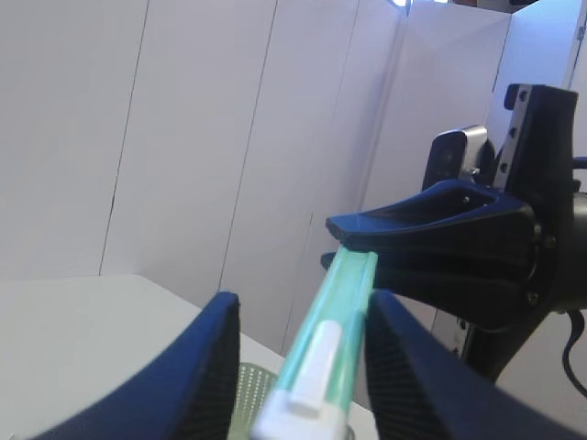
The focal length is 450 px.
| shallower of the spot at (273,89) and the spot at (335,109) | The spot at (273,89) |
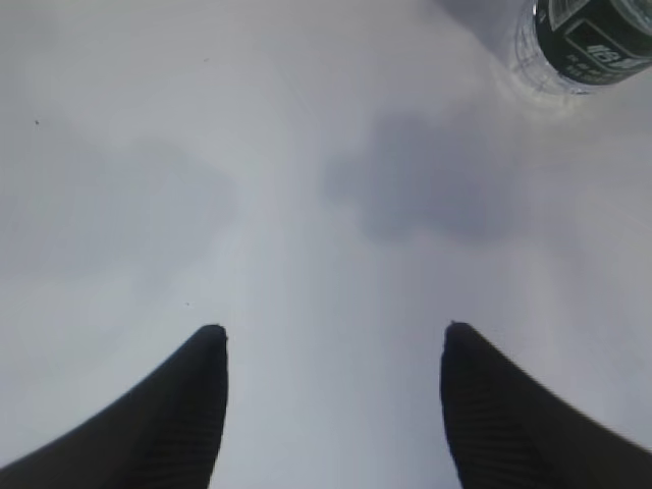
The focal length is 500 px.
| shallower of the spot at (495,473) and the spot at (378,39) | The spot at (495,473) |
